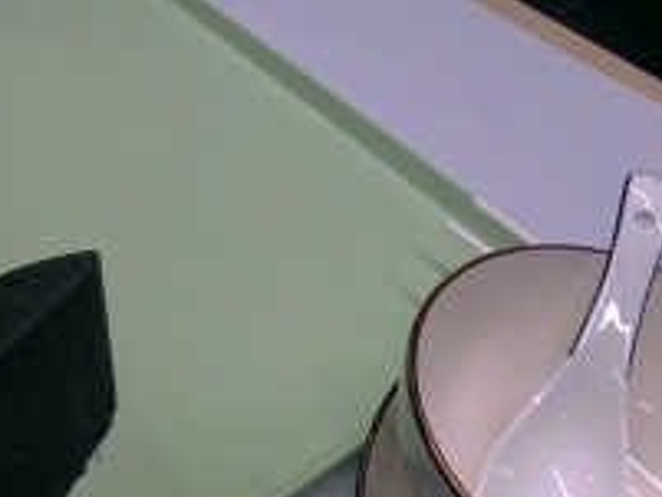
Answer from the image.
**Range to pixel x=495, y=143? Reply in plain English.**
I'd say 39.5cm.

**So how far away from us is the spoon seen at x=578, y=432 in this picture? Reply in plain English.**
About 19.9cm.

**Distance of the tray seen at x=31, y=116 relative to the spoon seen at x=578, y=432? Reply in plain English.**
It comes to 27.0cm.

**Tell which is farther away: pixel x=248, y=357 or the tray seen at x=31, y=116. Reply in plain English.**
The tray seen at x=31, y=116 is further away.

